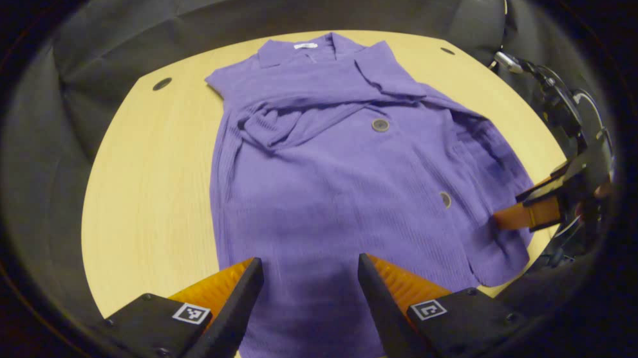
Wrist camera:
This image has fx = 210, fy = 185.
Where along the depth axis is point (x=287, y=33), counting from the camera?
0.483m.
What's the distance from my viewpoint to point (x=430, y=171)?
0.222m.
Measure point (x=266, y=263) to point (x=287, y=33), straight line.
0.680m.
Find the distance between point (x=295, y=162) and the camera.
0.226m.
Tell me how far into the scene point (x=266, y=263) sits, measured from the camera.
0.168m.
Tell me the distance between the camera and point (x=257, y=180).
0.218m.
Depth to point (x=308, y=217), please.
0.196m.
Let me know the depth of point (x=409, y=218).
0.192m.
